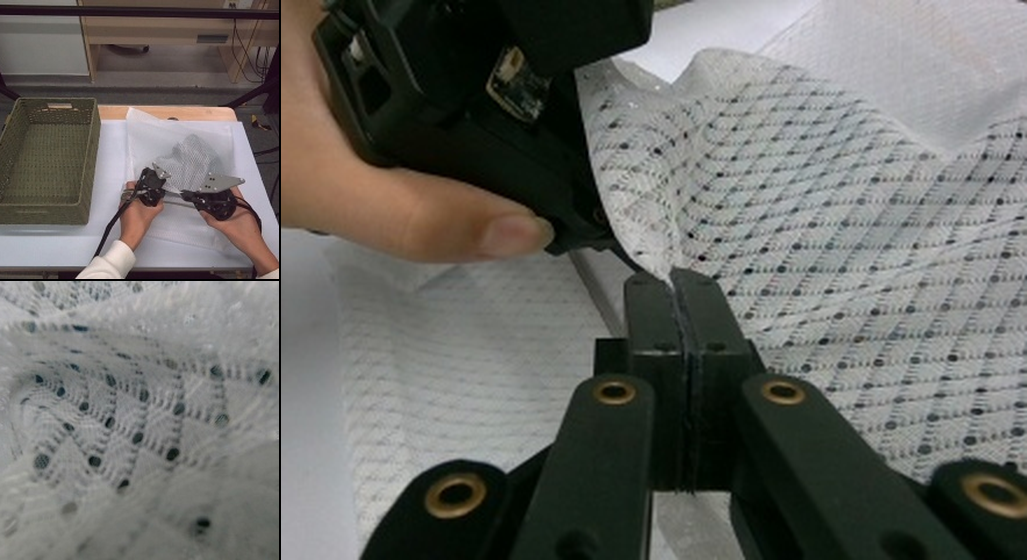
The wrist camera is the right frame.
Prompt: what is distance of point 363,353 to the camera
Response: 19.0cm.

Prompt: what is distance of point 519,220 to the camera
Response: 13.1cm.

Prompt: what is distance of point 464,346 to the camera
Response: 19.6cm.

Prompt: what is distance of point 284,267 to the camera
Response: 20.8cm.

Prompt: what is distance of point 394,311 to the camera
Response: 20.1cm.

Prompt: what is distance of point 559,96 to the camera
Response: 14.6cm.

